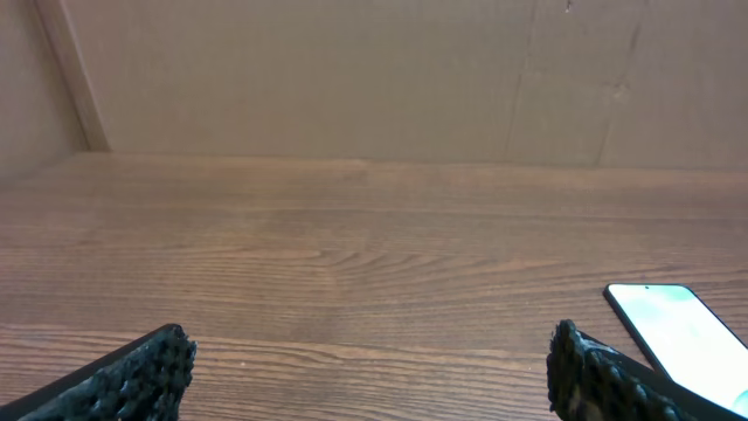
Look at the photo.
Before approaching the phone, the arm must first move 24.4 cm right and 14.9 cm down.
As far as I can tell, the phone is 28.6 cm from the camera.
